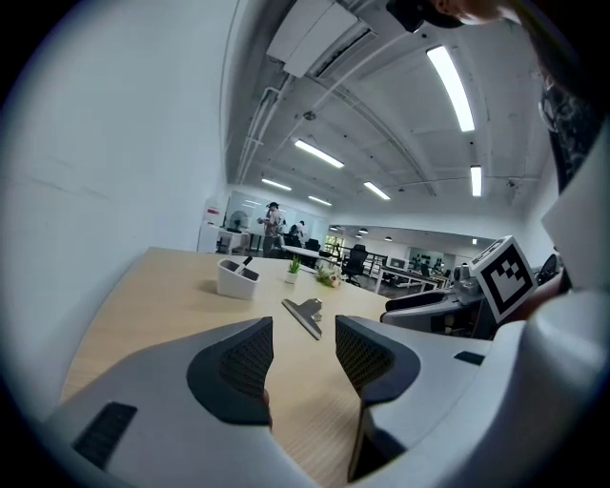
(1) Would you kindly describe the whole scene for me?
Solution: A wide fisheye view looks past two dark, ridged gripper jaws into a bright, open room. Long ceiling lights run overhead, with a plain white wall on the left. Office chairs, desks and people can be seen in the background.
(2) Is the clip near (306, 315) at less than 0.54 ft from the camera? Return JSON.
Solution: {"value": false}
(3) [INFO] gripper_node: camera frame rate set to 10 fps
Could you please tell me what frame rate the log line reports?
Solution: The log line reports a frame rate of 10 fps.
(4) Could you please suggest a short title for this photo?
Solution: Gripper's view of an office
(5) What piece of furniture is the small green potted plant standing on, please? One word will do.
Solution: Table
(6) Tell me the distance from the camera to pixel (265, 278). Answer in feet. Return JSON.
Solution: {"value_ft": 2.0}
